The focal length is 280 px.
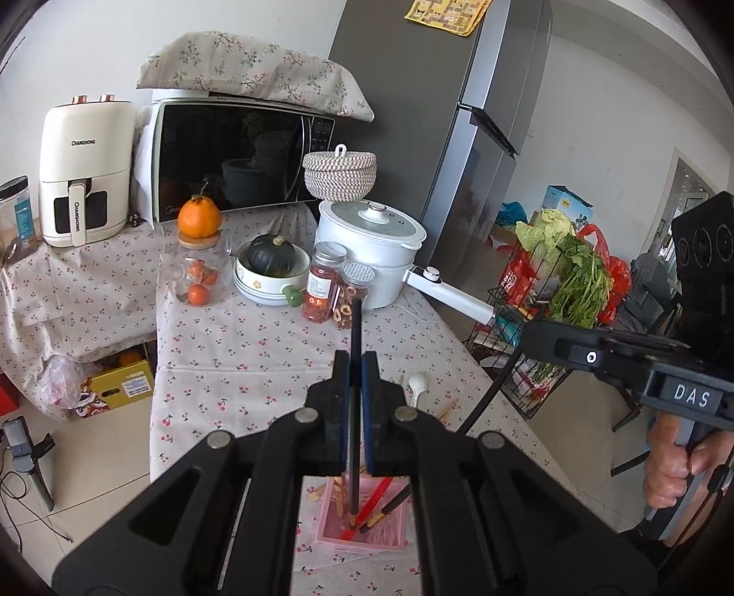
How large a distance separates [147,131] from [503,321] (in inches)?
35.62

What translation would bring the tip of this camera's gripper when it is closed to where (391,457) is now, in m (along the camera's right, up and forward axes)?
(0.010, -0.010, -0.065)

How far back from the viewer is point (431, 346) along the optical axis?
563 mm

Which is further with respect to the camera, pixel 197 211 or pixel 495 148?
pixel 495 148

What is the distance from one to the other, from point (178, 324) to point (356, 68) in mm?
911

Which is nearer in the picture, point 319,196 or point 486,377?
point 486,377

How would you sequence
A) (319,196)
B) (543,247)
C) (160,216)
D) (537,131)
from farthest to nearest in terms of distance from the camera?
(537,131)
(319,196)
(543,247)
(160,216)

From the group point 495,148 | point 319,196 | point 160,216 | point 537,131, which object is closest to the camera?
point 160,216

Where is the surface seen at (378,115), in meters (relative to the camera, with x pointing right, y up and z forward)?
(0.074, 0.532, 0.747)

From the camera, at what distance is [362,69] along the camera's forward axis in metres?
0.719

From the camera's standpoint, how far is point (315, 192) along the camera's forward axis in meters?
0.594

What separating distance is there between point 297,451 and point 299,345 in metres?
0.423

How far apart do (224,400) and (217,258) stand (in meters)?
0.260

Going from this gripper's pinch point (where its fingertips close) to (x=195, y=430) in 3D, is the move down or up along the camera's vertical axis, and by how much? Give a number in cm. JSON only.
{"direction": "down", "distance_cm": 15.0}

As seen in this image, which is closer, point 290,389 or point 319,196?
point 290,389

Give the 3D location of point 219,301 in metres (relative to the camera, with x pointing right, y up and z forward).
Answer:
(-0.262, -0.025, 0.502)

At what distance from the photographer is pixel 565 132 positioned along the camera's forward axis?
188.0cm

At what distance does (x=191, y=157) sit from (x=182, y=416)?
0.454 metres

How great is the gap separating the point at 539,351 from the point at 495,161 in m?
0.997

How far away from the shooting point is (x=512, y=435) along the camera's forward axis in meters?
0.388

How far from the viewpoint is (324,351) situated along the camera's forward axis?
1.573 ft

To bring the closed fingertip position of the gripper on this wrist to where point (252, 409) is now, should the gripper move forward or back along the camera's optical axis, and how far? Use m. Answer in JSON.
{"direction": "forward", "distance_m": 0.218}

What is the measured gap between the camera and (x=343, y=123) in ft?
2.735

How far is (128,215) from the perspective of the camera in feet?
1.526

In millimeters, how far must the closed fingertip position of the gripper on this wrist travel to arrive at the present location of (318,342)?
374

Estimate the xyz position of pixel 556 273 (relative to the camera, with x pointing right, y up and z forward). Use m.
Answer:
(0.427, 0.031, 0.485)

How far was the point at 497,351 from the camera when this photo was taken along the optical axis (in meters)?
0.662
